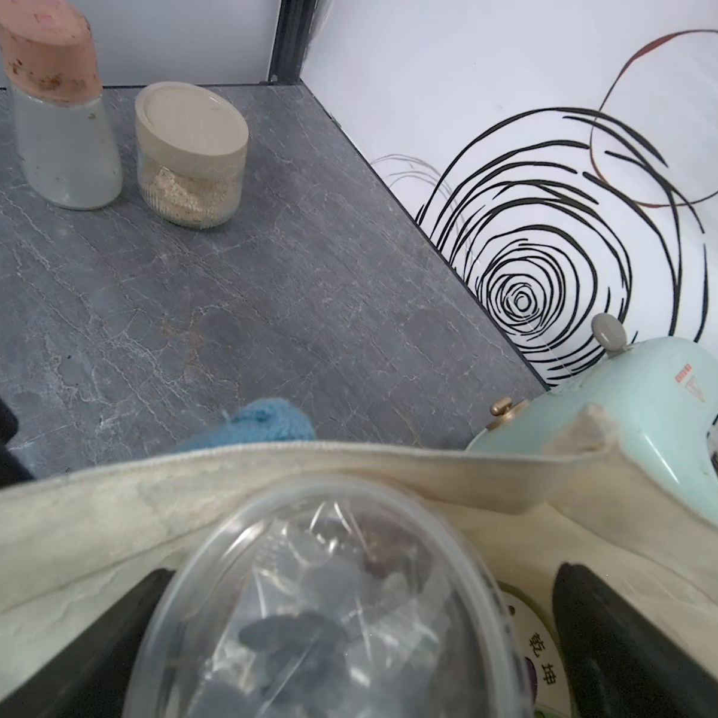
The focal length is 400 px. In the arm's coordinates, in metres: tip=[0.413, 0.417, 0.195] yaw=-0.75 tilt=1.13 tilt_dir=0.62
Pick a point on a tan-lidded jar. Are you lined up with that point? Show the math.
Tan-lidded jar: at (191, 128)
Spot straight below the gripper: (248, 632)
Gap right in the picture ≈ -0.111 m
Gap up in the picture ≈ 0.293 m
Picture right, in the arm's axes = (cos(yaw), sin(yaw)) = (cos(-0.75), sin(-0.75)) = (0.732, -0.682)
Picture up, in the arm's axes = (-sin(yaw), cos(yaw)) = (0.682, 0.732)
Move = gap right · picture right + gap up · picture up = -0.111 · (0.732, -0.682) + 0.293 · (0.682, 0.732) = (0.119, 0.290) m
Target = tip + move = (0.413, 0.417) + (0.119, 0.290) = (0.532, 0.707) m
Length of the move = √(0.119² + 0.290²) = 0.313 m
Lined up (within 0.02 m)? 0.313 ≥ 0.02, so no
